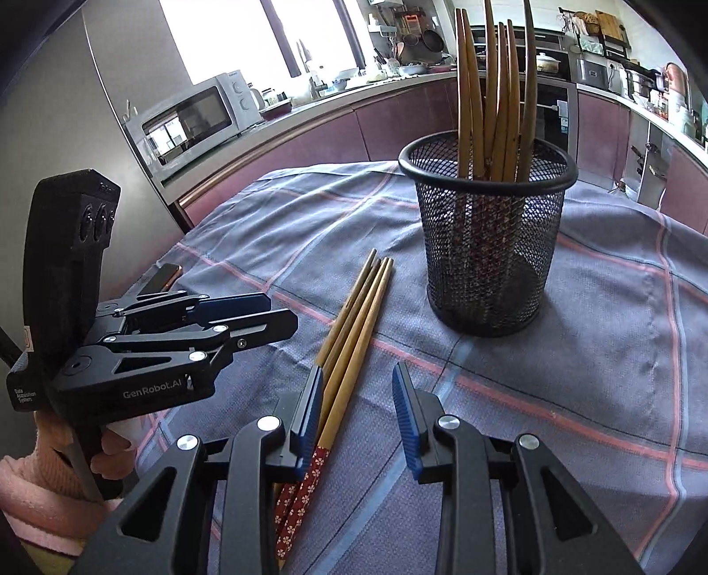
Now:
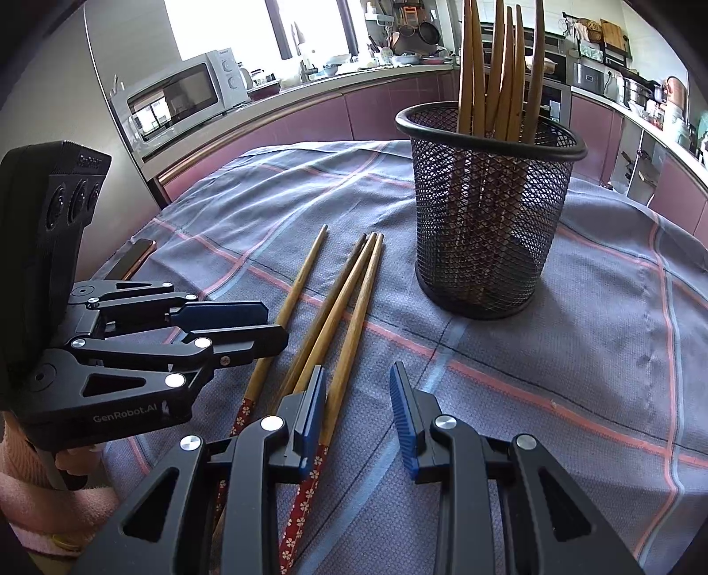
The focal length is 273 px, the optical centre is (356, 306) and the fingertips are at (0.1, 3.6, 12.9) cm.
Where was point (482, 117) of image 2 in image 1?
[481, 144]
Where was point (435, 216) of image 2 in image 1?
[441, 242]
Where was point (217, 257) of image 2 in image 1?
[243, 283]
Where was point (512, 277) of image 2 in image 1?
[516, 296]
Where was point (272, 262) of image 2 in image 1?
[295, 288]
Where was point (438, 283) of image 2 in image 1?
[447, 305]
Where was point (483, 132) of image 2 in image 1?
[483, 159]
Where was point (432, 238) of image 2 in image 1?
[441, 262]
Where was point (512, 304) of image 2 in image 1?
[516, 321]
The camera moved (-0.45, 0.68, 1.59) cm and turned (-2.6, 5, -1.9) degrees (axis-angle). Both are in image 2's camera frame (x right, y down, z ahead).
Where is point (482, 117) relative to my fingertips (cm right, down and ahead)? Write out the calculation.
In image 1: (481, 144)
Lens distortion: too large to triangulate
Depth by eye ≈ 11.0 cm
Right of the camera ≈ 6.9 cm
Down from the camera ≈ -10.3 cm
Offset = (right, down, depth) - fingertips = (6.9, -10.3, 11.0) - (0.1, 3.6, 12.9) = (6.8, -13.9, -1.9) cm
Would the fingertips close on that exact spot? no
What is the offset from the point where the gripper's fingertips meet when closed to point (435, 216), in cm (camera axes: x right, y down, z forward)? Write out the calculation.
In image 1: (441, 242)
Lens distortion: too large to triangulate
Depth by eye ≈ 11.3 cm
Right of the camera ≈ 3.5 cm
Down from the camera ≈ -4.0 cm
Offset = (right, down, depth) - fingertips = (3.5, -4.0, 11.3) - (0.1, 3.6, 12.9) = (3.4, -7.6, -1.6) cm
Would the fingertips close on that exact spot? no
